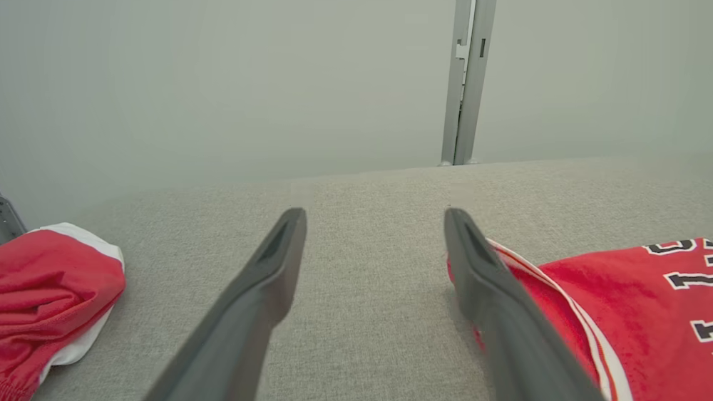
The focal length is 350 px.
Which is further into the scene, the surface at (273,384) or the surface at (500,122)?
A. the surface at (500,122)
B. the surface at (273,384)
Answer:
A. the surface at (500,122)
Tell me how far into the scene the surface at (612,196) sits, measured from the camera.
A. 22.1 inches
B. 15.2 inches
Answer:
B. 15.2 inches
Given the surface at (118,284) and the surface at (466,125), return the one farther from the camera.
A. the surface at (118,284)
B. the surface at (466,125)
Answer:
B. the surface at (466,125)
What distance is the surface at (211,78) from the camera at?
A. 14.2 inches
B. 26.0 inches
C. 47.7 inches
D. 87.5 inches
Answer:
B. 26.0 inches
